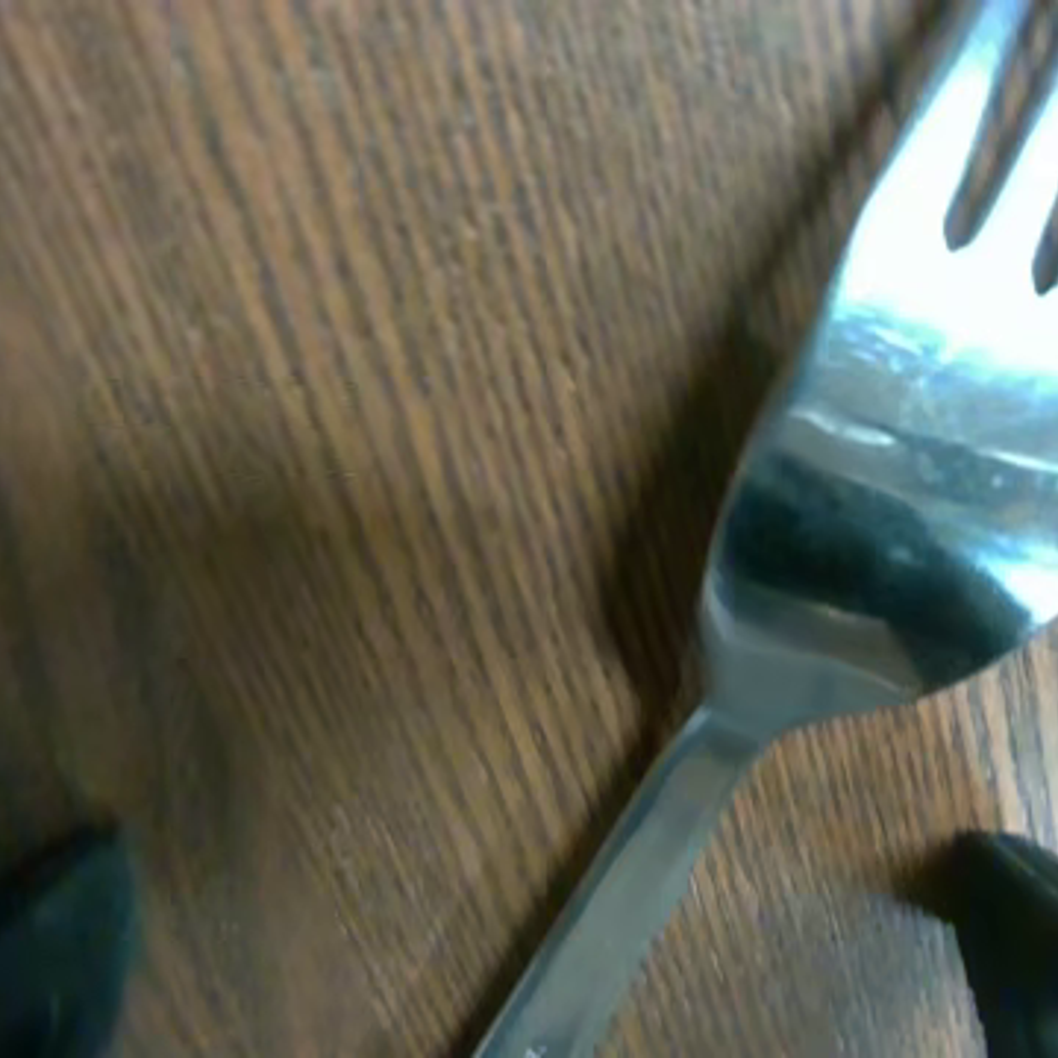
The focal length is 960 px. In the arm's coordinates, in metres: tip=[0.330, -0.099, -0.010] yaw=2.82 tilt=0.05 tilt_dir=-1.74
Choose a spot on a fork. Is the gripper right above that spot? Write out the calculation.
Fork: pixel (962, 430)
Spot straight below the gripper: (536, 866)
Offset right in the picture ~ 0.029 m
Offset up in the picture ~ 0.050 m
Picture right, in the arm's axes = (cos(yaw), sin(yaw)) = (cos(2.82), sin(2.82)) = (-0.949, 0.316)
Picture up, in the arm's axes = (-sin(yaw), cos(yaw)) = (-0.316, -0.949)
Move = offset right * picture right + offset up * picture up = 0.029 * (-0.949, 0.316) + 0.050 * (-0.316, -0.949) = (-0.043, -0.038) m
New position = tip + move = (0.330, -0.099) + (-0.043, -0.038) = (0.287, -0.137) m
Distance to move = sqrt((-0.043)**2 + (-0.038)**2) = 0.057 m
Lined up (within 0.02 m)? 0.057 >= 0.02, so no
